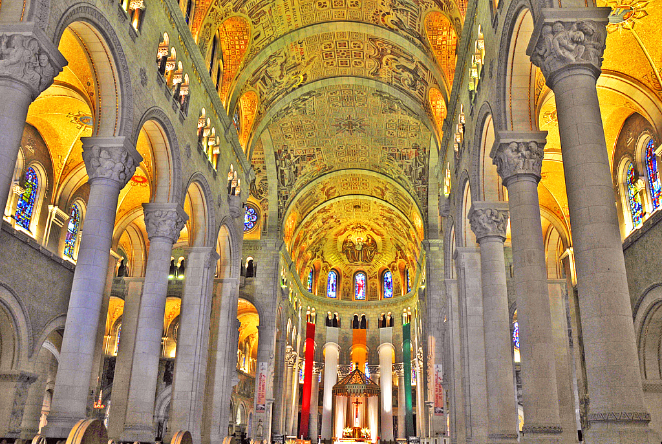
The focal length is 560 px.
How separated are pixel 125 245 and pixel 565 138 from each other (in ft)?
84.1

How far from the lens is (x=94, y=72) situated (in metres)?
13.4

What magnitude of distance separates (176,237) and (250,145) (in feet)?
33.4

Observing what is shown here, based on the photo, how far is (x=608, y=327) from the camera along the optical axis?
764 cm

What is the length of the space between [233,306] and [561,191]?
1485 centimetres

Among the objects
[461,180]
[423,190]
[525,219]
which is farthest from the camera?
[423,190]

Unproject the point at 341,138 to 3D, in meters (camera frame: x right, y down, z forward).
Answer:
(0.60, -5.01, 33.66)

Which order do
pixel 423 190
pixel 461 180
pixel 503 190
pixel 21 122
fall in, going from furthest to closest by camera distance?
pixel 423 190 > pixel 461 180 > pixel 503 190 > pixel 21 122

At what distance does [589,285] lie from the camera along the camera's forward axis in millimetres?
7957

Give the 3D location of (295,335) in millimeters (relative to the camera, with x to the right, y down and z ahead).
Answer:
(-2621, 8290, 40812)

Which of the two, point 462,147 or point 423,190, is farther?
point 423,190

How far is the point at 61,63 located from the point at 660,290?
16.6 meters

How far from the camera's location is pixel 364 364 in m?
47.7

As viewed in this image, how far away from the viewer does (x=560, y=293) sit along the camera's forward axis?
81.9 feet

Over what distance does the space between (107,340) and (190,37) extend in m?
20.6

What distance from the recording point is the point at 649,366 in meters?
17.3

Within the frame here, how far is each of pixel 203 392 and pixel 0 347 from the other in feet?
21.8

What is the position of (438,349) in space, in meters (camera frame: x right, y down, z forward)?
(5.62, 6.64, 29.19)

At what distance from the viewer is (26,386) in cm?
1844

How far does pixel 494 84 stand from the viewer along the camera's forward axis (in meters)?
13.8

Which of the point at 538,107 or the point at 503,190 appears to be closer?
the point at 538,107

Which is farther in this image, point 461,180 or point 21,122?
point 461,180

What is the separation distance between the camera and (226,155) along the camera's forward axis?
75.6ft
